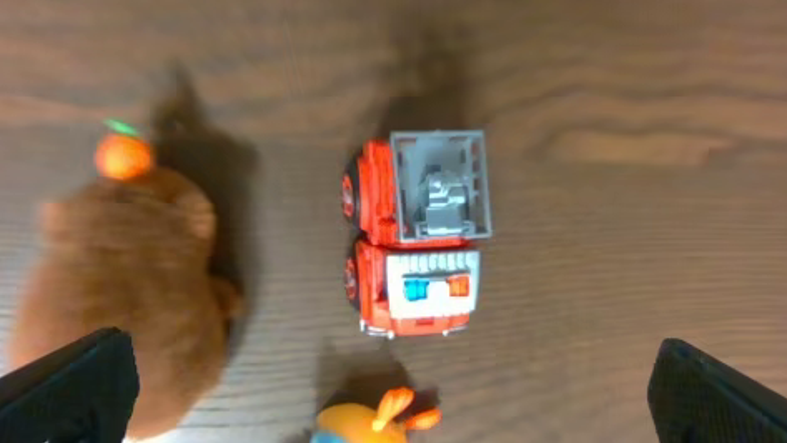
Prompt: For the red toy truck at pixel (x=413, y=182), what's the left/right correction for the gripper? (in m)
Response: right by 0.011m

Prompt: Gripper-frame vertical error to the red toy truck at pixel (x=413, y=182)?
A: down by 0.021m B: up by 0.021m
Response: A: down by 0.021m

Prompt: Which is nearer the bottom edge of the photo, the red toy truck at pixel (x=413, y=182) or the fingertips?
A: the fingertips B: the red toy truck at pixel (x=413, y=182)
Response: A: the fingertips

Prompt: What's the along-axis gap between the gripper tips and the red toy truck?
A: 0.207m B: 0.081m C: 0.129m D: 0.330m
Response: C: 0.129m

